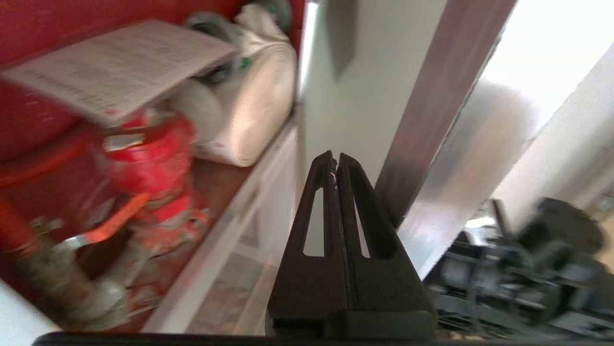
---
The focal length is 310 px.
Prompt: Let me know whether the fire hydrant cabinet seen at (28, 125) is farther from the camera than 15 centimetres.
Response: Yes.

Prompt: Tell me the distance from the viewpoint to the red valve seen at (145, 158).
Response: It's roughly 38.0 centimetres from the lens.

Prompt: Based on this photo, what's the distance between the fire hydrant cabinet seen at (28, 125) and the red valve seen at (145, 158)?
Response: It comes to 12.0 centimetres.

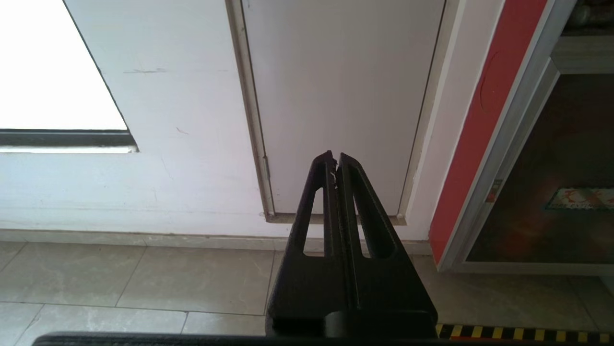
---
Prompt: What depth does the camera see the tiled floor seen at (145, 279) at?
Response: It's 130.9 centimetres away.

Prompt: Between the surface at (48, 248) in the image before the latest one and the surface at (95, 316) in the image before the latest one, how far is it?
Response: Somewhere around 12.1 centimetres.

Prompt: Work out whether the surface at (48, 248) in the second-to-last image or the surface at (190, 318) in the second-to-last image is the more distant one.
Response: The more distant is the surface at (190, 318) in the second-to-last image.

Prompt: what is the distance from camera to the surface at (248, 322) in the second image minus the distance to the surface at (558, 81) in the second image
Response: 51.6 centimetres more distance.

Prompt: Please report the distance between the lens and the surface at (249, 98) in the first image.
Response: Around 58.1 centimetres.

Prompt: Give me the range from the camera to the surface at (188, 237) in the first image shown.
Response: The depth is 49.2 centimetres.

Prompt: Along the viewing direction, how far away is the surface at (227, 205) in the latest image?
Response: Roughly 124.2 centimetres from the viewpoint.

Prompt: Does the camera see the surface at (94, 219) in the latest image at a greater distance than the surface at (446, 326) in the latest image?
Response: Yes.

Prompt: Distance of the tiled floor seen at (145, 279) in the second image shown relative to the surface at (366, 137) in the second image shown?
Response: It's about 108.4 centimetres.

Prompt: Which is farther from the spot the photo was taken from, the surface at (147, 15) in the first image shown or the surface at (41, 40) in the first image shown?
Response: That would be the surface at (147, 15) in the first image shown.

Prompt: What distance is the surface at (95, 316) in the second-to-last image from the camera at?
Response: Estimated at 38.5 centimetres.

